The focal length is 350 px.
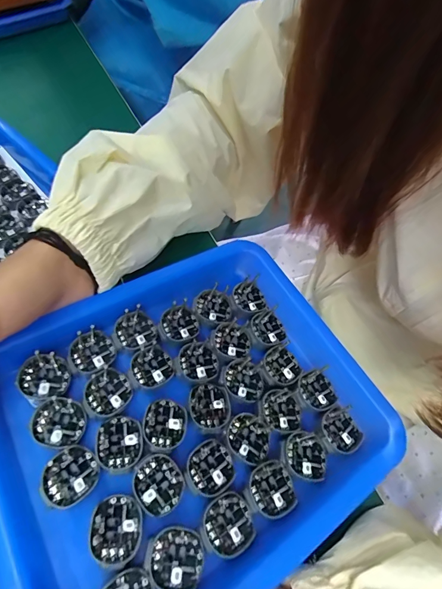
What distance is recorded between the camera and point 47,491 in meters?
0.178

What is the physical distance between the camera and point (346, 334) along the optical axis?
0.366m

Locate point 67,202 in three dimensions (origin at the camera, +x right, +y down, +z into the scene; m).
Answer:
(-0.094, -0.056, 0.200)

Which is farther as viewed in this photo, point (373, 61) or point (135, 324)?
point (135, 324)

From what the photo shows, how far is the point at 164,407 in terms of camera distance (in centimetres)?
21.3

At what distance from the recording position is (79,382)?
20.7 cm

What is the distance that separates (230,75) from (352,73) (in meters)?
0.120

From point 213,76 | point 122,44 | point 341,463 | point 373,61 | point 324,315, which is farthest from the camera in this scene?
point 122,44

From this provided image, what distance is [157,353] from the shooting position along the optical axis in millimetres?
227

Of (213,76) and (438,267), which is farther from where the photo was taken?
(213,76)

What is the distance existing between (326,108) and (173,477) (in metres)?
0.218

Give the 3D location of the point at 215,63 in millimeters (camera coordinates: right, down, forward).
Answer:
(-5, -186, 264)

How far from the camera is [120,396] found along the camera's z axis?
8.20 inches

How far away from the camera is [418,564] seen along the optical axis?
0.582 feet

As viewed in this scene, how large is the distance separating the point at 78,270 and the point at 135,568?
15.2 centimetres

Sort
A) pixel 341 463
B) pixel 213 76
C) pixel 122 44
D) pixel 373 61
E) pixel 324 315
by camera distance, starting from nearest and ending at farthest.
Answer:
pixel 373 61
pixel 341 463
pixel 213 76
pixel 324 315
pixel 122 44

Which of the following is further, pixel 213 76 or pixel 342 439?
pixel 213 76

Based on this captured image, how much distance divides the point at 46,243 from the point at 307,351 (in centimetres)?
18.6

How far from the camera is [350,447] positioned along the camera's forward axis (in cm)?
22.8

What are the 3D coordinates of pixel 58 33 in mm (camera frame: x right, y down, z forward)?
(-217, -348, 418)

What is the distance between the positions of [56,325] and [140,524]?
4.53 inches

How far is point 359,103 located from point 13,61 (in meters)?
0.472

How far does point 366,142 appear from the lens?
0.635ft
